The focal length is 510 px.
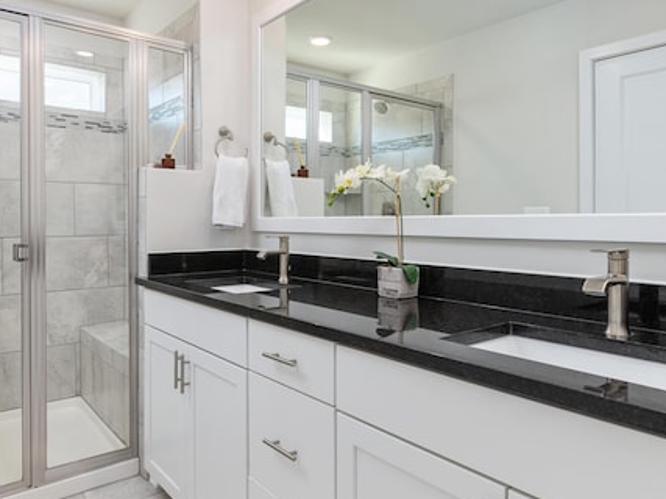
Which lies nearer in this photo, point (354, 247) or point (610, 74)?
point (610, 74)

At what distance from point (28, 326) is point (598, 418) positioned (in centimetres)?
210

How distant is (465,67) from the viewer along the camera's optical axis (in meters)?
1.58

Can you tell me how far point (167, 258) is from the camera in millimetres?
2233

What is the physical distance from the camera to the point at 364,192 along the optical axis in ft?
6.22

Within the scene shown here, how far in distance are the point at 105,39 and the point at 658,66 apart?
2091 millimetres

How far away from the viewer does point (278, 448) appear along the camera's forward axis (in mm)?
1350

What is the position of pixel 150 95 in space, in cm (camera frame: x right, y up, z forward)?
(-86, 72, 231)

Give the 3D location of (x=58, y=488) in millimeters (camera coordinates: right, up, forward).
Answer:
(-1138, -987, 2101)

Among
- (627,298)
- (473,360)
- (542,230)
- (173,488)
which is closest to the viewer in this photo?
(473,360)

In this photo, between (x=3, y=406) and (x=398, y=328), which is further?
(x=3, y=406)

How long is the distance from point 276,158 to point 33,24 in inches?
44.9

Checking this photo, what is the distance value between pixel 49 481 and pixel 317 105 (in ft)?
6.29

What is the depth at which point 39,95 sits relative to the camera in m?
2.03

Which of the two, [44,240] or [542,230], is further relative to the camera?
[44,240]

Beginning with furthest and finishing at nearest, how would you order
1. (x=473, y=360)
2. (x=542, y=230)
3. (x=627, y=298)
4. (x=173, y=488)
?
(x=173, y=488), (x=542, y=230), (x=627, y=298), (x=473, y=360)

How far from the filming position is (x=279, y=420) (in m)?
1.36

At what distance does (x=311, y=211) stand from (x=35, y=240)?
1.16 meters

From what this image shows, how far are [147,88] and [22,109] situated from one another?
54cm

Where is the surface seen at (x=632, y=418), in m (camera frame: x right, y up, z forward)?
(0.39, -0.22, 0.71)

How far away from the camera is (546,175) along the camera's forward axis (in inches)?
55.0

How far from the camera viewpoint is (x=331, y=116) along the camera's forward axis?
2044mm

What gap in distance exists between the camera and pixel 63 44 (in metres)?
2.10
